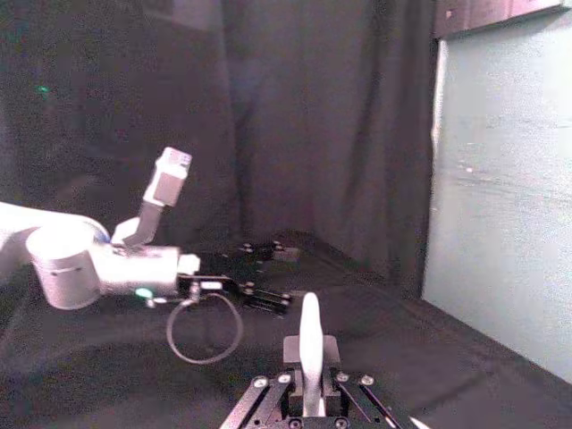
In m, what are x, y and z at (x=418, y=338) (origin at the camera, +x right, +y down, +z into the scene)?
(0.185, 0.171, 0.486)

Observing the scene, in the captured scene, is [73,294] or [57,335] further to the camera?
[57,335]

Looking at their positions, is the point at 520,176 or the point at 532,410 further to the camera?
the point at 520,176

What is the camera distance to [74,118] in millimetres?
729

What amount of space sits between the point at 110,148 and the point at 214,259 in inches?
18.99

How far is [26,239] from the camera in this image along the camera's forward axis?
386mm

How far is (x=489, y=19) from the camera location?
0.692 m

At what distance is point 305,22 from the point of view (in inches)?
31.08

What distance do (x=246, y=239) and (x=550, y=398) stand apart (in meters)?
0.658

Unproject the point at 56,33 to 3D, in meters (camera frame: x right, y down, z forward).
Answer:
(-0.447, -0.356, 0.682)

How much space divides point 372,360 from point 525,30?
68.3cm

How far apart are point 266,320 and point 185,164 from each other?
0.296m

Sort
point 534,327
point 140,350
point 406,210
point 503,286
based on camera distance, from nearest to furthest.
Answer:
point 140,350, point 534,327, point 503,286, point 406,210

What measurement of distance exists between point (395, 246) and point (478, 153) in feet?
1.009

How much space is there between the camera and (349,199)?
934 mm

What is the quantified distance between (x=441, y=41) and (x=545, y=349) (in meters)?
0.707

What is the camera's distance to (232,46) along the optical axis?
76.7cm

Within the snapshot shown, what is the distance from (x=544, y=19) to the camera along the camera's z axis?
0.641 metres

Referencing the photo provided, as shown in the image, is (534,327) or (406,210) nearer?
(534,327)

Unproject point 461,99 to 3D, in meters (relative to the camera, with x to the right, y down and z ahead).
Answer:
(0.408, -0.268, 0.809)

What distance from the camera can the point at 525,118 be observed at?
69.1 centimetres

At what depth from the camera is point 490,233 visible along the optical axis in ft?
2.578

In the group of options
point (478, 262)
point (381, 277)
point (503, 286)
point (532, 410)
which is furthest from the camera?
point (478, 262)
